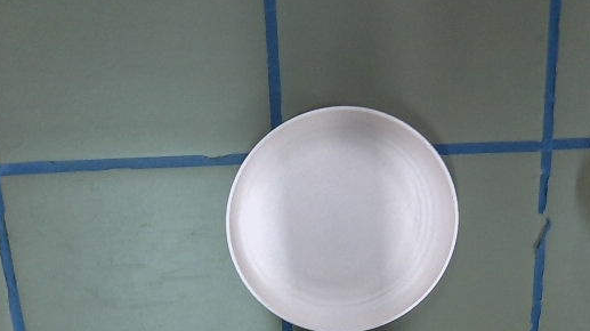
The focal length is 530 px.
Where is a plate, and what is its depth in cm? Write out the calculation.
Position in the image: (341, 209)
Opposite edges: (260, 301), (423, 138)
Apparent size = √((423 - 260)² + (301 - 138)²) = 231 px
True size ≈ 19.4 cm
Depth = focal length × true size / apparent size = 530 × 19.4 / 231 = 44.5 cm
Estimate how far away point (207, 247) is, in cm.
47.3
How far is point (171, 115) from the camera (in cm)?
44.5
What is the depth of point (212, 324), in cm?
49.0
